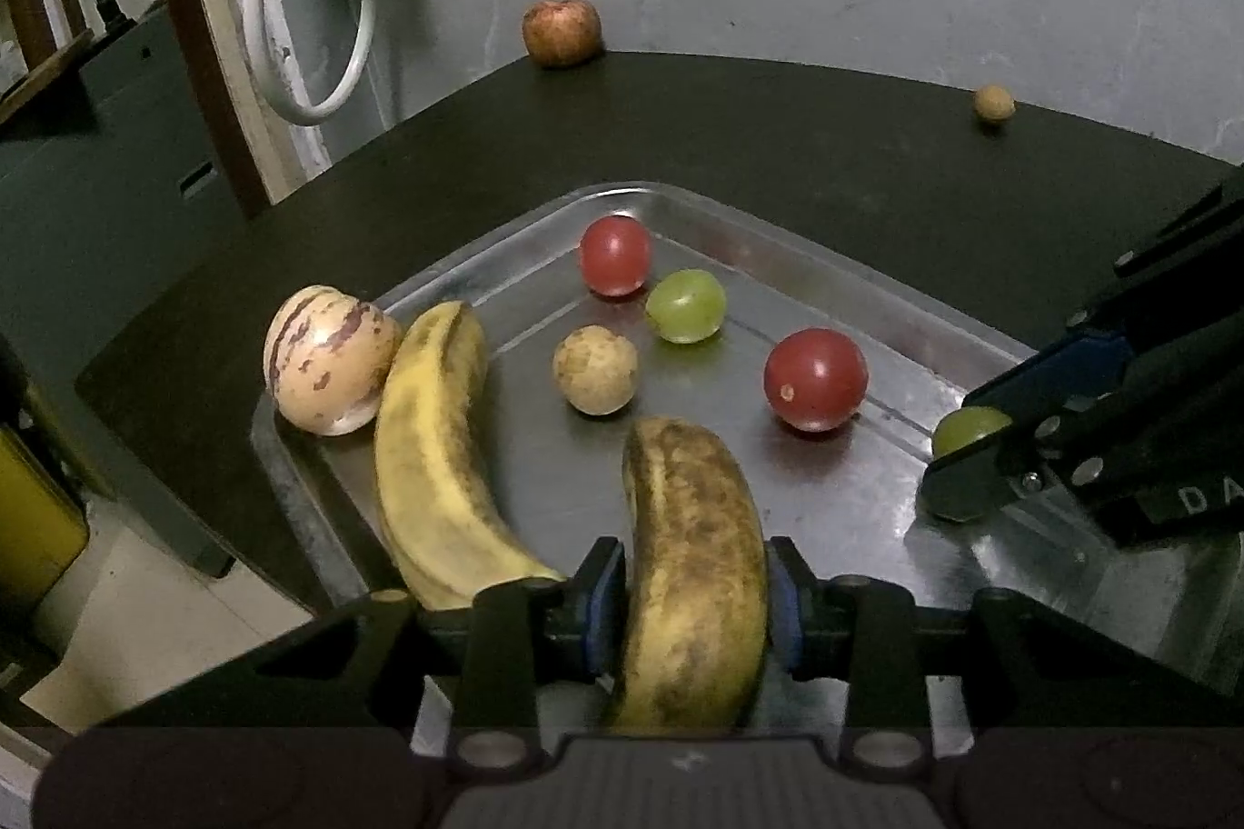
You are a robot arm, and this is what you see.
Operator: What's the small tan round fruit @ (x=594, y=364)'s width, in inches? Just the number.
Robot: 1.0
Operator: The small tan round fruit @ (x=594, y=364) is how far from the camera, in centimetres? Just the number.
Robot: 20.2
